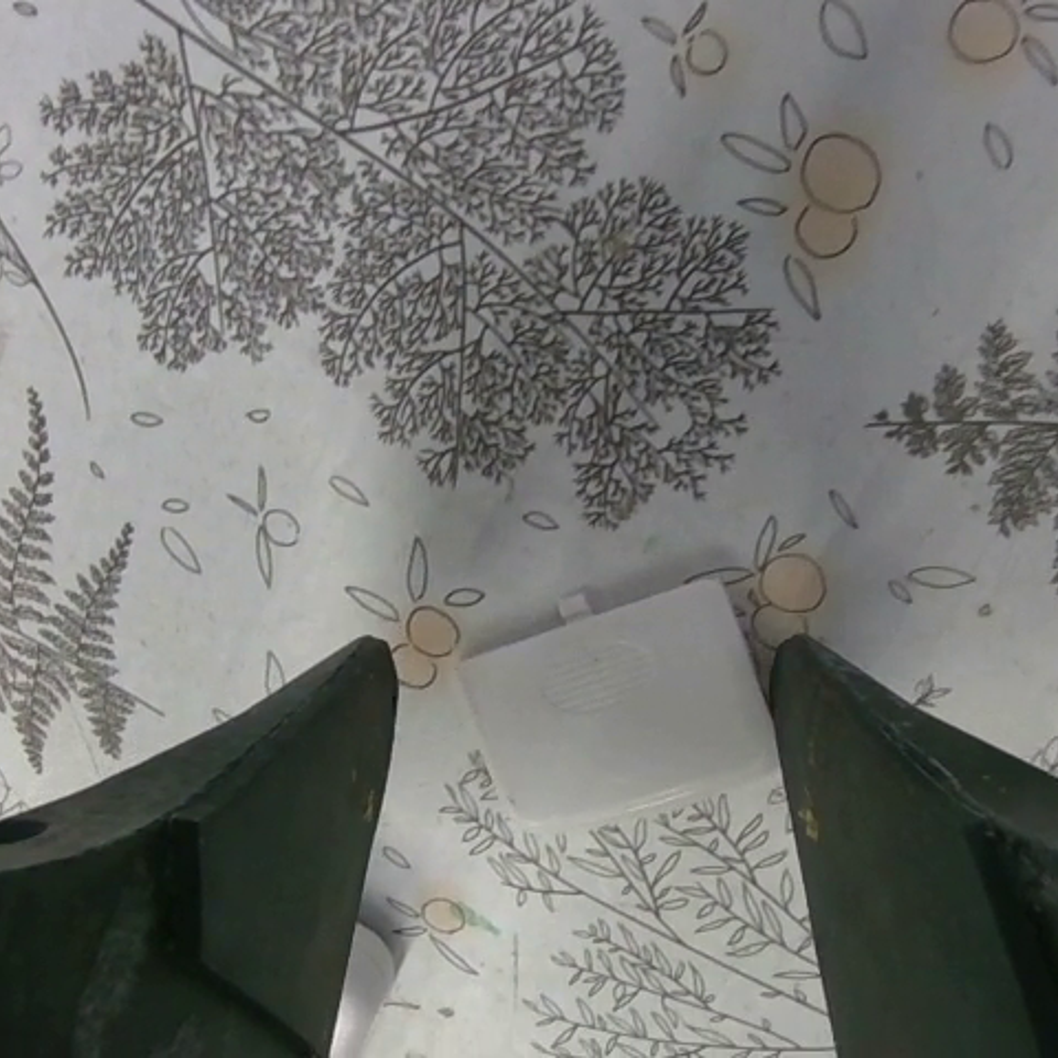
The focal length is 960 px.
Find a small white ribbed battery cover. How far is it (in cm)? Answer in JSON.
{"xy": [616, 710], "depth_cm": 15.8}
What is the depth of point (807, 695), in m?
0.123
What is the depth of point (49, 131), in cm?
15.1
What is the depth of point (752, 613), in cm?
15.1
